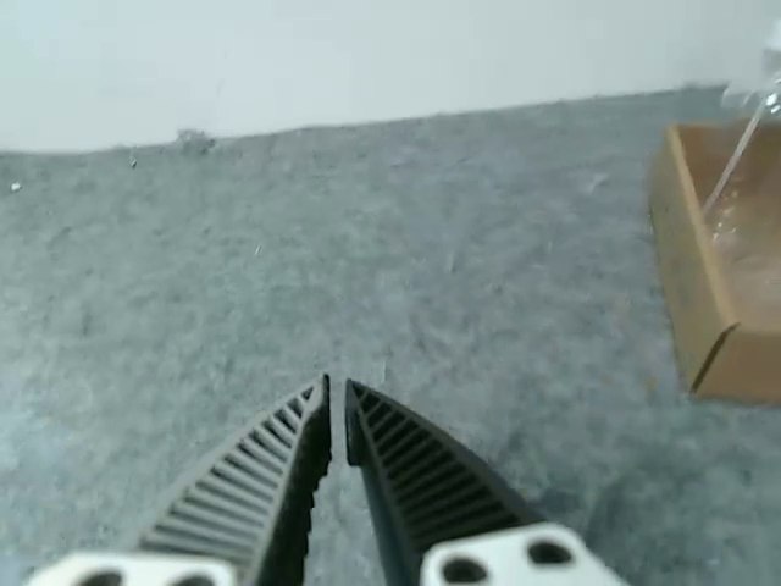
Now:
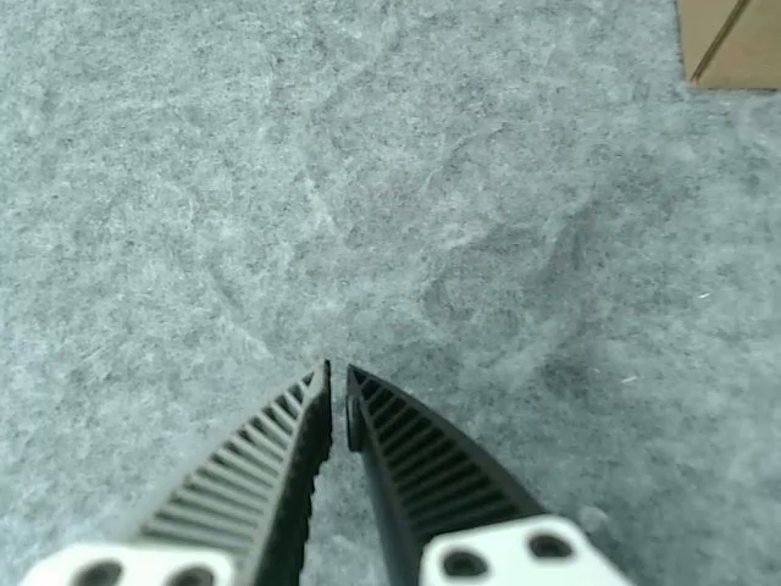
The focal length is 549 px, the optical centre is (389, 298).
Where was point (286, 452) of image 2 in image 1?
on the gripper
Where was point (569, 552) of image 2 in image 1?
on the gripper
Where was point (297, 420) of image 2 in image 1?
on the gripper
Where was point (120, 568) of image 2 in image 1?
on the gripper
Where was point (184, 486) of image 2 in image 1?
on the gripper
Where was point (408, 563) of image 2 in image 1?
on the gripper
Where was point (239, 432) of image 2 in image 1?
on the gripper
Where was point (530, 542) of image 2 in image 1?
on the gripper
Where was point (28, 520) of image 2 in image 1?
out of view
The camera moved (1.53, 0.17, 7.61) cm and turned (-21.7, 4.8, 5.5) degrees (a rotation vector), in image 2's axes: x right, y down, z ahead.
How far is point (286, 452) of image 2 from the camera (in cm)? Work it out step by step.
Match in image 1: it moves with the camera, so can't triangulate
Estimated depth ≈ 9.9 cm
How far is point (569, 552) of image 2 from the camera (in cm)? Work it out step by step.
Match in image 1: it moves with the camera, so can't triangulate
Estimated depth ≈ 7.4 cm
